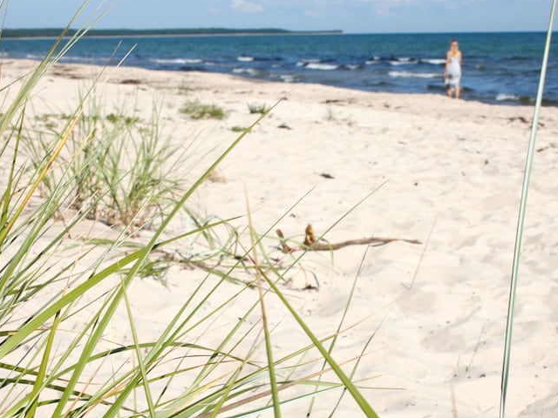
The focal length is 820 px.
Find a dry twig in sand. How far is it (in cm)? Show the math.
Location: (331, 246)
Endpoints: (279, 242), (421, 242)
Size in pixels = 421 - 279 = 142 px
Physical size ≈ 77.6 cm
Distance from the camera = focal length * physical size / size in pixels = 820 * 77.6 / 142 = 448.1 cm
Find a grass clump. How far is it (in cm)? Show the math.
Location: (113, 165)
Endpoints: (43, 126), (179, 199)
Size in pixels = sqrt((179 - 43)^2 + (199 - 126)^2) = 154 px
Physical size ≈ 91.3 cm
Distance from the camera = focal length * physical size / size in pixels = 820 * 91.3 / 154 = 486.1 cm
